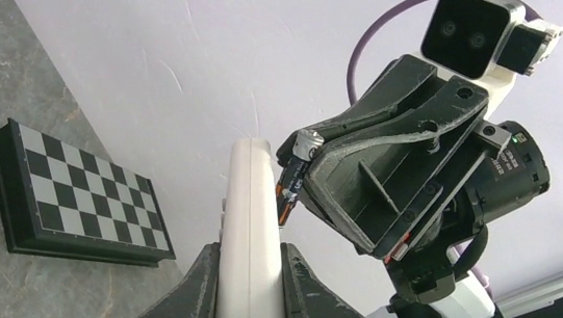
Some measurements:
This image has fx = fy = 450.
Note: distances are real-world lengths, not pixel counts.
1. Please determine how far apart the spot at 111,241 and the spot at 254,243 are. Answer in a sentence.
They're about 53.4 cm apart.
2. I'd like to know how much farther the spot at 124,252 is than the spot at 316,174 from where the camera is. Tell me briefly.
Roughly 44.9 cm.
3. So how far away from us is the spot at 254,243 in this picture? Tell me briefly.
Close to 12.2 cm.
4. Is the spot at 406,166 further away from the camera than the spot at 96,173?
No
